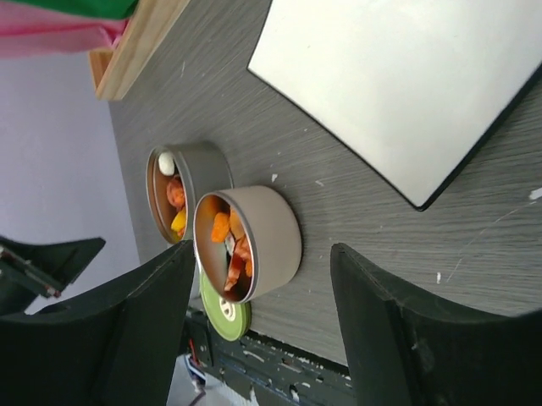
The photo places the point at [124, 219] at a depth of 857 mm.
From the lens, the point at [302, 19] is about 263 mm away.
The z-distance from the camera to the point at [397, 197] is 242 mm.
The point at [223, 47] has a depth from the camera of 383 mm.
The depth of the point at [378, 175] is 228 mm.
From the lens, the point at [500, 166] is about 188 mm away.
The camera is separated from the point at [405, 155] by 210 mm.
